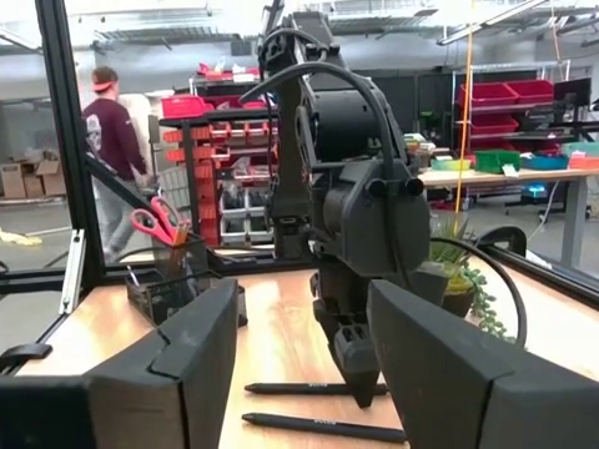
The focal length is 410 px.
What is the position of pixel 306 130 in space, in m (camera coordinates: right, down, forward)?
(0.005, -0.077, 0.332)

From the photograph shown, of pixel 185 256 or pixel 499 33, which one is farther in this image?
pixel 499 33

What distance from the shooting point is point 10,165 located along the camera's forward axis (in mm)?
4839

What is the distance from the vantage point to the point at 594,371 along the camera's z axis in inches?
16.77

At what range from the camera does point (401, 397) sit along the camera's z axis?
8.8 cm

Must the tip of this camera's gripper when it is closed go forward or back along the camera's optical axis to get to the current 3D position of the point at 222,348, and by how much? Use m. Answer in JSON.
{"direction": "back", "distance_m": 0.025}

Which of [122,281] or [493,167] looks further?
[493,167]

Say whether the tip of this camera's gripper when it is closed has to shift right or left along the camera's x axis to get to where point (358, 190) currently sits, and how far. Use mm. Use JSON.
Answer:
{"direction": "right", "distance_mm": 37}

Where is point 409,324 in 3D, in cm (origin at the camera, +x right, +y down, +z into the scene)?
(2.2, 2.0, 8.2)

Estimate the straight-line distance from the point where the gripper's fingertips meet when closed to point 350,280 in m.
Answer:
0.238

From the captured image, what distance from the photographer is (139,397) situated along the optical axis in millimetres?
46

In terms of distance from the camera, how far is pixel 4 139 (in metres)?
4.786

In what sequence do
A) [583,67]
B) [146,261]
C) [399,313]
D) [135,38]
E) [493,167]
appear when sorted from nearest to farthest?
[399,313]
[146,261]
[493,167]
[135,38]
[583,67]

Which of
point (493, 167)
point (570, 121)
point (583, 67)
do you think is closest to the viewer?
point (493, 167)

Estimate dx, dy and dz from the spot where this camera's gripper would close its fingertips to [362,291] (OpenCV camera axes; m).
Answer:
(0.051, 0.037, 0.234)

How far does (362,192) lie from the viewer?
26.4 centimetres

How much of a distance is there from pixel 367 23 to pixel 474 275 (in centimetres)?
522.7

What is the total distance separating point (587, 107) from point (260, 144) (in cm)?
321.2

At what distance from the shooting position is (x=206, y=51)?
199.71 inches

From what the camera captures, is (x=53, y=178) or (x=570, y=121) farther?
(x=53, y=178)

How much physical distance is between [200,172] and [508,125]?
3.996 meters

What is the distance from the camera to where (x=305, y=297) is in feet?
2.052

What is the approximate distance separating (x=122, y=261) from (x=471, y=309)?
627 mm

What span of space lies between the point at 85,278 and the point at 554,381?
29.56 inches

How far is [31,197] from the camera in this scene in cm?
494.6

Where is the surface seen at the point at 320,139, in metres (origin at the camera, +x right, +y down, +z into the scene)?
(0.015, -0.067, 0.322)

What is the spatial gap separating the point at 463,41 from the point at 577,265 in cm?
353.0
